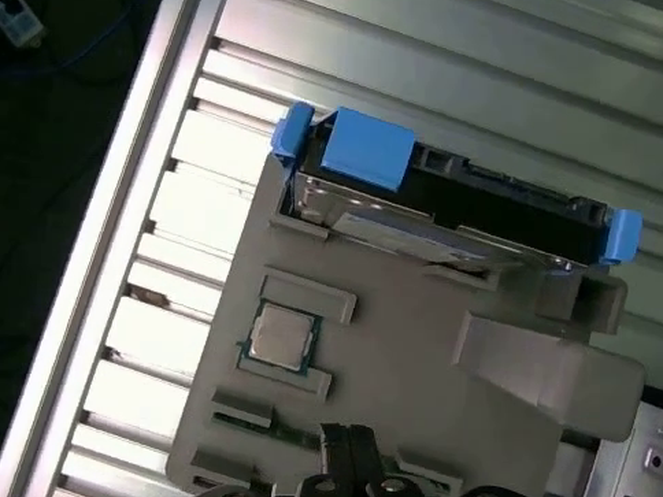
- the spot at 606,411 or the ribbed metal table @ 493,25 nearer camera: The spot at 606,411.
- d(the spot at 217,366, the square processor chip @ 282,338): 4.3 cm.
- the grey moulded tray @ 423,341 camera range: 32.3 cm.
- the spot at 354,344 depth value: 32.0 cm.
